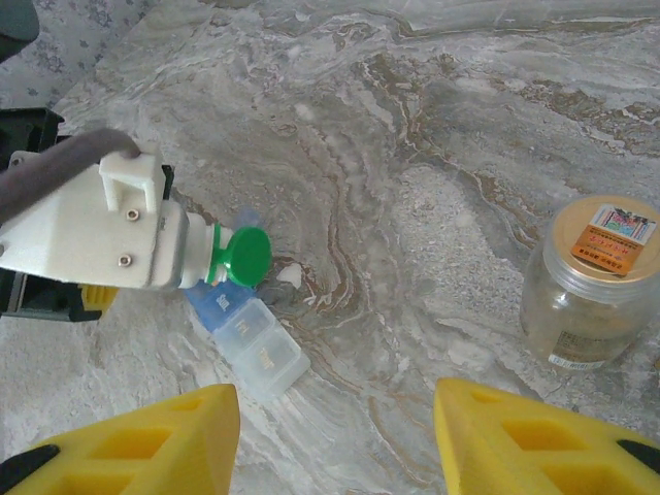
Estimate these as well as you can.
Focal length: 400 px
Q1. Please tell me the depth of the marble table at <443, 155> as seen from the camera. Report lengths in mm.
A1. About 308 mm

Q2. Tell me the distance from the viewpoint to the spot at <548, 378>. Report lengths in mm.
A2. About 209 mm

Q3. How far apart are the marble table at <443, 155> and the spot at <390, 347> in real space, point to point? Report lengths in mm.
A3. About 154 mm

Q4. Depth ordering question: the spot at <398, 130> in front of the spot at <34, 121> relative to the camera? Yes or no?
A4. No

Q5. Distance of the spot at <104, 237> from the lens? Report lengths in mm.
A5. About 170 mm

Q6. Tell me how far into the scene the spot at <390, 347> sits, measured from the camera. Report lengths in mm.
A6. About 245 mm

Q7. I need to know which of the spot at <219, 292> and the spot at <326, 480> is farther from the camera.
A7. The spot at <219, 292>

